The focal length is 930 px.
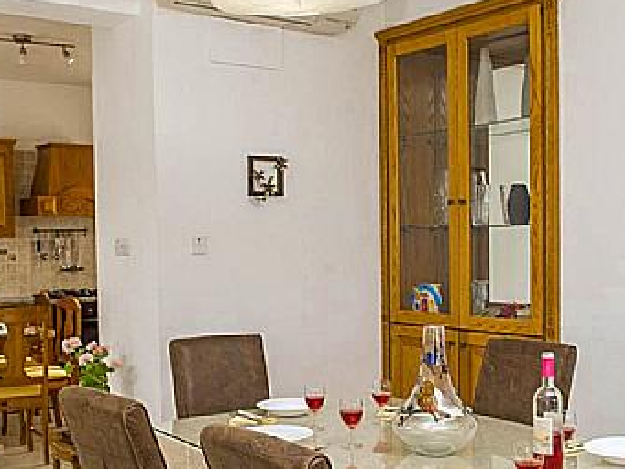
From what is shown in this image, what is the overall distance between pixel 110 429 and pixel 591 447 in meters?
1.28

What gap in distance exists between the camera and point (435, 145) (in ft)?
15.5

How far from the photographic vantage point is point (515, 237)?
433 cm

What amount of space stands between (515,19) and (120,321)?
95.0 inches

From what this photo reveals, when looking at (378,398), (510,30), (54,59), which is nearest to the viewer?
(378,398)

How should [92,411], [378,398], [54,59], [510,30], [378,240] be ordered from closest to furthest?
[92,411] < [378,398] < [510,30] < [378,240] < [54,59]

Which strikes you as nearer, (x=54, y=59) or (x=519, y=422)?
(x=519, y=422)

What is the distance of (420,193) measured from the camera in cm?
485

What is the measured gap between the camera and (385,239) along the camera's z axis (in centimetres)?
507

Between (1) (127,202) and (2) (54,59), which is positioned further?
(2) (54,59)

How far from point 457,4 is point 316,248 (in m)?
1.42

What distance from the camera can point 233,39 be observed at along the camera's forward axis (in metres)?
4.57

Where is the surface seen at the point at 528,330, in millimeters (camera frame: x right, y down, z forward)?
(994, 443, 4240)

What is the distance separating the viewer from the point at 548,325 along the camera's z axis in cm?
416

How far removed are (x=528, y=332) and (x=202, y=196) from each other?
1661mm

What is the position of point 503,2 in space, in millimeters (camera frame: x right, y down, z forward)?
(879, -1067, 4318)

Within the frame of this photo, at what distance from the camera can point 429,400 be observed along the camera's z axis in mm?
2526

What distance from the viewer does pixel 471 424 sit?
8.21 feet

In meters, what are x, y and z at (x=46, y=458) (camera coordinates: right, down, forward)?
(-1.70, 1.44, 5.87)

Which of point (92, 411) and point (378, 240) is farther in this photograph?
point (378, 240)

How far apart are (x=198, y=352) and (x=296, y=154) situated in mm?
1586

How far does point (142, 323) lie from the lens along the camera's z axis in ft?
14.6

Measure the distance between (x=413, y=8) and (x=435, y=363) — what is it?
2.88 meters
